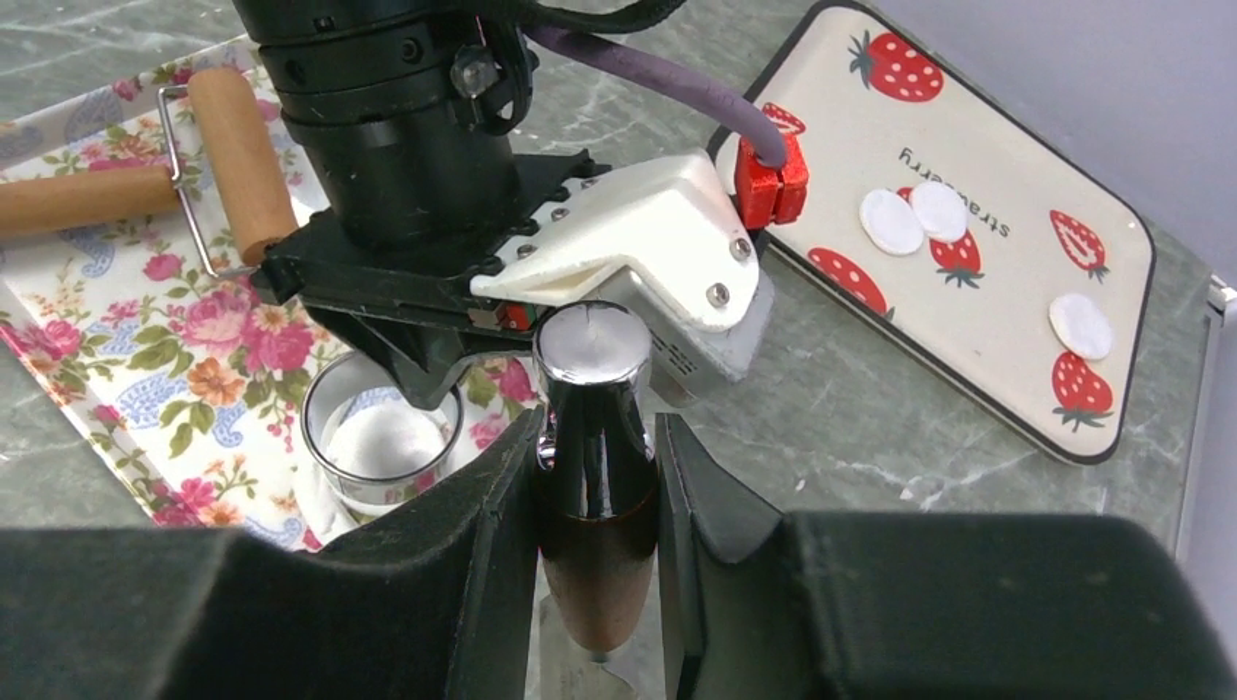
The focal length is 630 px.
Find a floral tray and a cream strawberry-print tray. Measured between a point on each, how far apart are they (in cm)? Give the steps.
Floral tray: at (174, 365), depth: about 29.6 cm
Cream strawberry-print tray: at (890, 120), depth: about 50.5 cm
Difference in the image plane: about 46.5 cm
Depth difference = 50.5 - 29.6 = 20.9 cm
Total distance = sqrt(difference in the image plane^2 + depth difference^2) = sqrt(46.5^2 + 20.9^2) = 51.0 cm
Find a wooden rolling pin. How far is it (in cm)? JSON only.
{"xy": [75, 200], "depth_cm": 28.7}
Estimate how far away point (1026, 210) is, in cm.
51.5
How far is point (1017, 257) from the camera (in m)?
0.492
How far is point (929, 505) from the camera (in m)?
0.395
